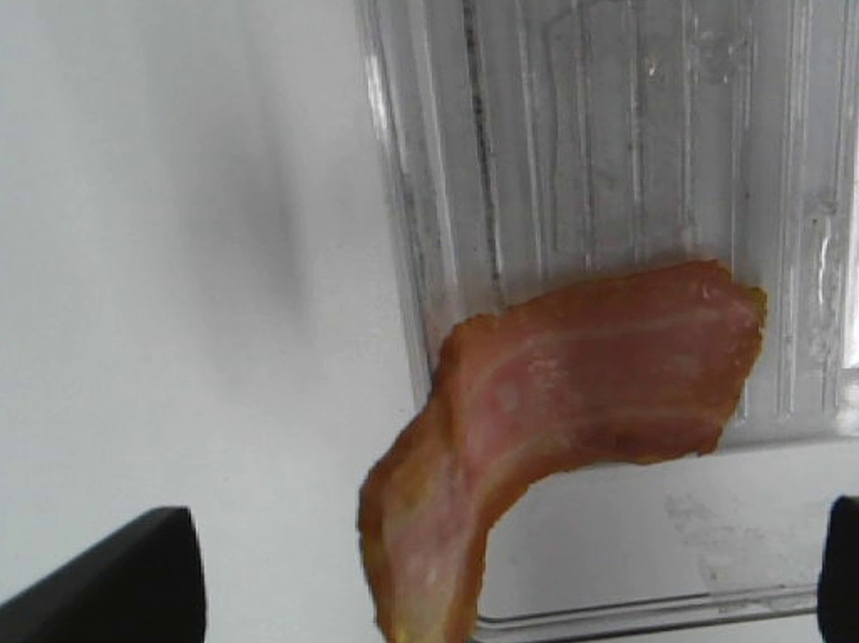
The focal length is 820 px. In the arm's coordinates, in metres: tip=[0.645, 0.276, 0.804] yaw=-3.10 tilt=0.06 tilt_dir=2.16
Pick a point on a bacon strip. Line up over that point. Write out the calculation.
Bacon strip: pixel (548, 414)
Where the gripper would land: (498, 381)
Gap right in the image ≈ 0.012 m
Gap up in the image ≈ -0.011 m
Image right, in the arm's axes = (cos(yaw), sin(yaw)) = (cos(-3.10), sin(-3.10)) = (-0.999, -0.042)
Image up, in the arm's axes = (-sin(yaw), cos(yaw)) = (0.042, -0.999)
Move = gap right * image right + gap up * image up = 0.012 * (-0.999, -0.042) + (-0.011) * (0.042, -0.999) = (-0.012, 0.010) m
Target = tip + move = (0.645, 0.276) + (-0.012, 0.010) = (0.633, 0.286) m
Length of the move = sqrt((-0.012)^2 + 0.010^2) = 0.016 m
Lined up before the move (within 0.02 m)? 0.016 < 0.02, so yes
